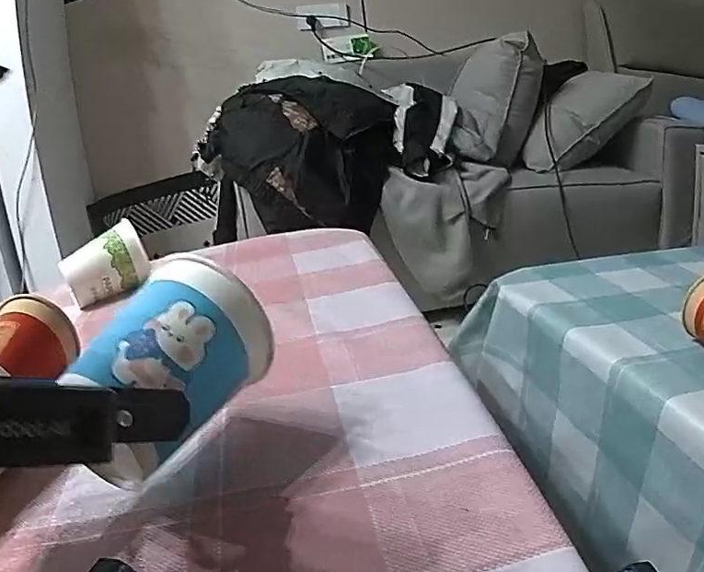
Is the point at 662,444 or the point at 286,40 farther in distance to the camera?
the point at 286,40

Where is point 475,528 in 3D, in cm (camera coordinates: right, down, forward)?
(4.8, 9.2, 20.0)

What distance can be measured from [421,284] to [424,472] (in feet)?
4.02

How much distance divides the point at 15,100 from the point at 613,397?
169.8 cm

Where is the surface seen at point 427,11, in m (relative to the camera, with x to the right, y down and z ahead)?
(0.279, -1.103, 2.037)

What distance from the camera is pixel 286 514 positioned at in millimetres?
223

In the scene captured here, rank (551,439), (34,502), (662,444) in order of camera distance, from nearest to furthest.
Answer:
1. (34,502)
2. (662,444)
3. (551,439)

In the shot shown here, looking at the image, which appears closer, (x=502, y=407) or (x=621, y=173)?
(x=502, y=407)

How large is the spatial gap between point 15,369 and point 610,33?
255.0 centimetres

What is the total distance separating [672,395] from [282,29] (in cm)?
193.4

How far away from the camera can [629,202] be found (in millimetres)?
1564

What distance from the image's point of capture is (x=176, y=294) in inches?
8.63

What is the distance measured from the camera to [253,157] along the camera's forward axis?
1.33 m

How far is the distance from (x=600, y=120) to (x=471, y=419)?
1627mm

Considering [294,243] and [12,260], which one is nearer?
[294,243]

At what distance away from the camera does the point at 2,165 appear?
145.7cm

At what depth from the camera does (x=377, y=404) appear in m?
0.30

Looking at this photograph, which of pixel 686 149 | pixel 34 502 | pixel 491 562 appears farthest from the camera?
pixel 686 149

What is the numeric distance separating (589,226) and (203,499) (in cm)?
155.1

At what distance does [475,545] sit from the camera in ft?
0.63

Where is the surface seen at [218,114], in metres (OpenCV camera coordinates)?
(-0.349, -0.466, 1.431)

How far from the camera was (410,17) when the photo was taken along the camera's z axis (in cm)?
203.2

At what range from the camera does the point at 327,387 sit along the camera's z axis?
32.6 cm
